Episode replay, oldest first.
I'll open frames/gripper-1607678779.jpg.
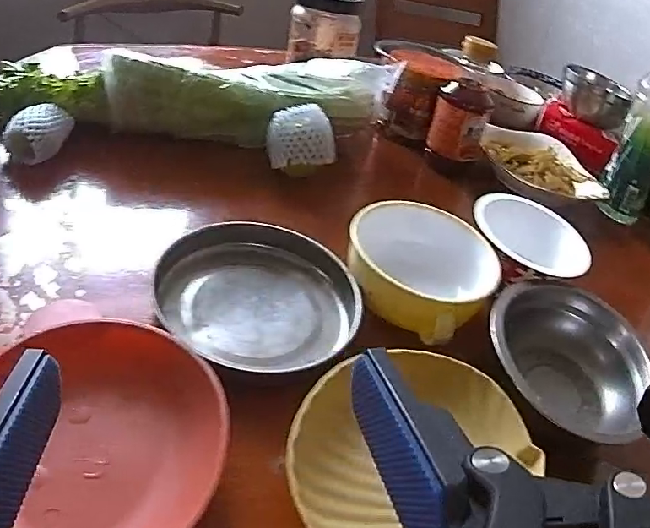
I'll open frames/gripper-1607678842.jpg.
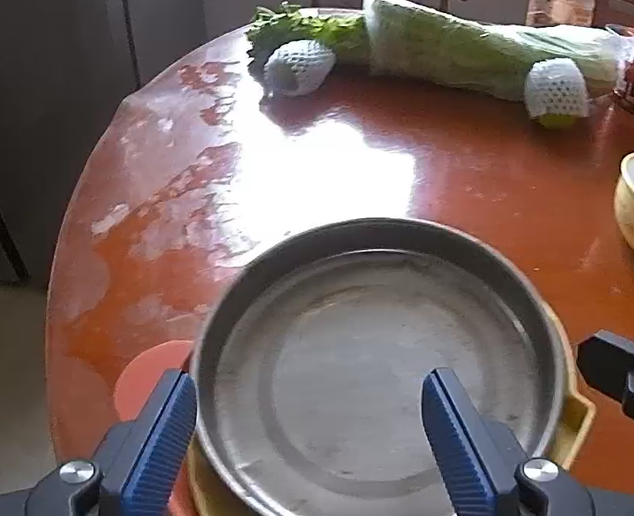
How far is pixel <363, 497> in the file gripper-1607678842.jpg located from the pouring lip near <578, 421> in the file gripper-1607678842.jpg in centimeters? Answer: 7.8
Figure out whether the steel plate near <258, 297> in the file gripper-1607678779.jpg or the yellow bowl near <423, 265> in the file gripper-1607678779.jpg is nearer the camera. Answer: steel plate
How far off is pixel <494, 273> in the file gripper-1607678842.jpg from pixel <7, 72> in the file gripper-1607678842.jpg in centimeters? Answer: 101.2
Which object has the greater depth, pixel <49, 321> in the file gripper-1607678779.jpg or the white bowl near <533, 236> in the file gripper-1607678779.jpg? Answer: white bowl near <533, 236> in the file gripper-1607678779.jpg
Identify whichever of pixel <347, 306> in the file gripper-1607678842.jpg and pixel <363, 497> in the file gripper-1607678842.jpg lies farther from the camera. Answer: pixel <347, 306> in the file gripper-1607678842.jpg
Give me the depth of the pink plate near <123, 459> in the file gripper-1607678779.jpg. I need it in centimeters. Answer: 23.3
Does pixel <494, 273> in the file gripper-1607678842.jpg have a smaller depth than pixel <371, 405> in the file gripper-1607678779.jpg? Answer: No
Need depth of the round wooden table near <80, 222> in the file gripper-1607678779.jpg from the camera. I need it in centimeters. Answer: 37.2
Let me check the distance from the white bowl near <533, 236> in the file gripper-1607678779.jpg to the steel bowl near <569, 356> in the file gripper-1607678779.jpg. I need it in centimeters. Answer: 11.8
